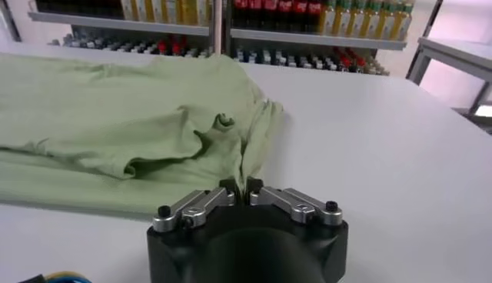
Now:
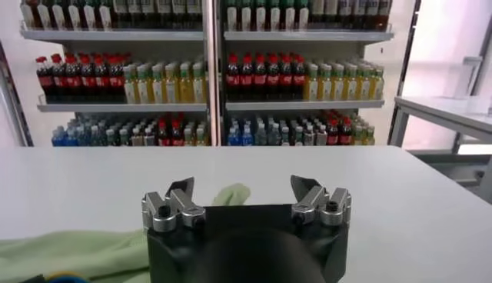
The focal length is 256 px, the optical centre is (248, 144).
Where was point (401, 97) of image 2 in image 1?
[427, 38]
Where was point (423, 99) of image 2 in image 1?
[451, 42]
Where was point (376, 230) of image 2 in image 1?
[356, 148]
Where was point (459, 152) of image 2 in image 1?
[477, 113]
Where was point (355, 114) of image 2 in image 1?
[372, 58]
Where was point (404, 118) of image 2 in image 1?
[425, 63]
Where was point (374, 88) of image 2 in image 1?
[399, 27]
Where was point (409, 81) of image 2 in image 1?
[438, 24]
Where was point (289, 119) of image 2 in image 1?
[298, 55]
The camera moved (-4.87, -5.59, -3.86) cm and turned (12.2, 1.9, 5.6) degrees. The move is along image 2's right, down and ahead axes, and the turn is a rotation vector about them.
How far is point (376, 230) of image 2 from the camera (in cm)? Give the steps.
In image 1: (356, 148)
Lens distortion: small
With the camera's turn undone = (356, 148) rotated by (-12.2, -1.9, -5.6) degrees = (351, 193)
Disparity in y = 193 - 230 = -37 px
Pixels from centre = 193 - 144 = 49 px
Depth = (focal length · move down - pixels from centre · move ahead) / disparity = (256 · (-5.59) - 49 · (-3.86)) / (-37) = (-1431.04 - (-189.14)) / (-37) = -1241.9 / (-37) = 33.6 cm
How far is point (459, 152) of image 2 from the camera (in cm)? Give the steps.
In image 1: (477, 113)
Lens distortion: small
With the camera's turn undone = (477, 113) rotated by (-12.2, -1.9, -5.6) degrees = (458, 147)
Disparity in y = 147 - 152 = -5 px, too small to triangulate
Estimated depth ≈ 230.2 cm
